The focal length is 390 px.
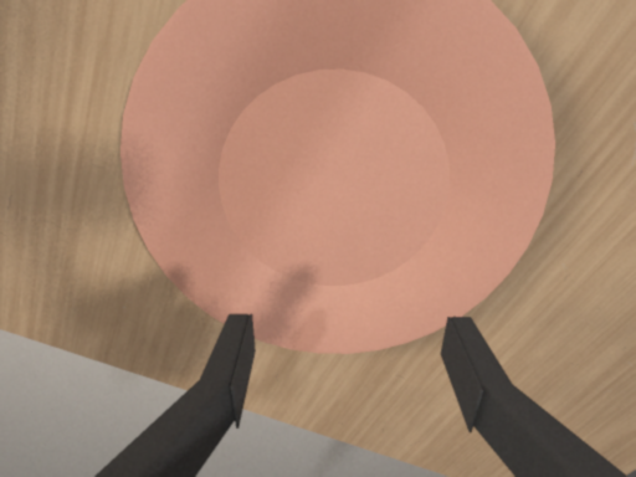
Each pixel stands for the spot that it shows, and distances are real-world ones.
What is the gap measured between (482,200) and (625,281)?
0.397 feet

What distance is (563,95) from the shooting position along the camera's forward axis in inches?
7.77

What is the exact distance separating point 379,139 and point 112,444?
197.9 centimetres

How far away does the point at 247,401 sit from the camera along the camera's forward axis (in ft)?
1.06

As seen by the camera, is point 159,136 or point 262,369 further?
point 262,369

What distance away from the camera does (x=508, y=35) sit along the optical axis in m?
0.17

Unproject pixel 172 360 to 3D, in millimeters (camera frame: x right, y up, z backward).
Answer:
(-113, -95, -302)

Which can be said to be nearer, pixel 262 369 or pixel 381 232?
pixel 381 232

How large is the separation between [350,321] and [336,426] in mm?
128

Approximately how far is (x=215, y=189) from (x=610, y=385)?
32.2 centimetres

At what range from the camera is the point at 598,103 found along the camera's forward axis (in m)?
0.20

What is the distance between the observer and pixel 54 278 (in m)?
0.27

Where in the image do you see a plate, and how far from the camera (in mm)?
[338,163], 215 mm

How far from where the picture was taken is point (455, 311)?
248 mm

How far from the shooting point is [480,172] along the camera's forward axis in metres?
0.21

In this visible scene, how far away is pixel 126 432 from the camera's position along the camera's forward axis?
1.65 m

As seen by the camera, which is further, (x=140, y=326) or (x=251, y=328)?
(x=140, y=326)

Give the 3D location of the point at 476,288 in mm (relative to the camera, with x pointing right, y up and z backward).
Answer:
(97, -31, -240)
